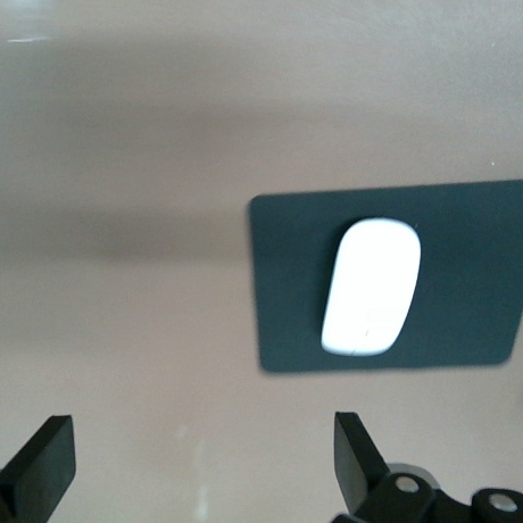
[INFO] width of the white oval mouse seen at (379, 255): 0.057 m
[INFO] the white oval mouse seen at (379, 255) observed depth: 0.296 m
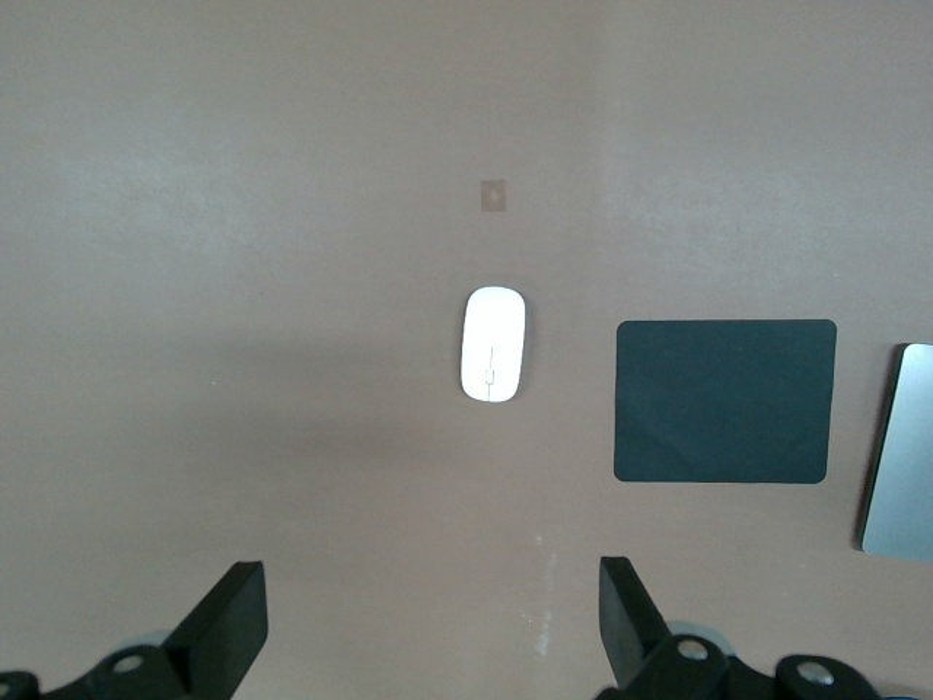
[INFO] width of the mouse seen at (493, 324): 0.058 m
[INFO] the mouse seen at (493, 324) observed depth: 0.548 m
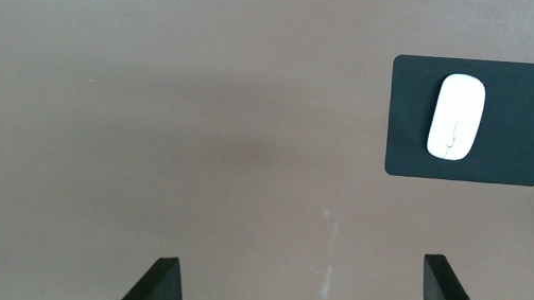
[INFO] the mouse seen at (460, 104) observed depth: 0.513 m
